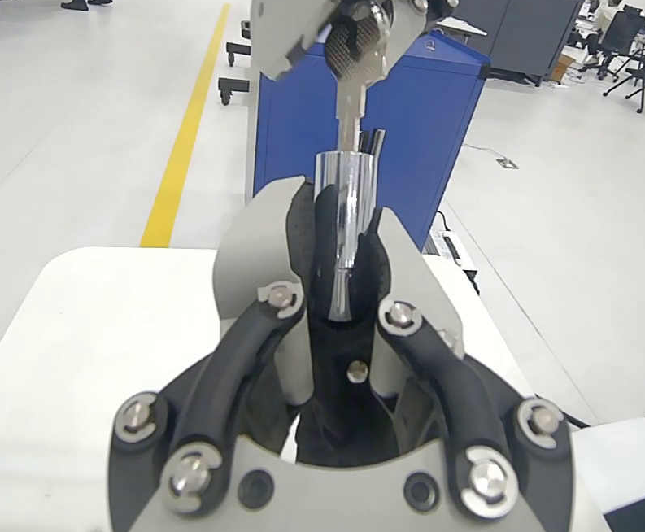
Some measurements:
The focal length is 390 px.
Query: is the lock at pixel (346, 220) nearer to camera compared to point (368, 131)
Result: yes
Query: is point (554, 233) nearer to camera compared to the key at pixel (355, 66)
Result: no
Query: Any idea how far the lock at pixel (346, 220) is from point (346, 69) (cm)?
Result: 5.1 cm
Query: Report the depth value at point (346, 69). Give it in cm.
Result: 11.9 cm
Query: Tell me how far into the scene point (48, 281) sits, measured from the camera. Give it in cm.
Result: 49.7 cm
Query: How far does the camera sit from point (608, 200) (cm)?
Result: 230.3 cm
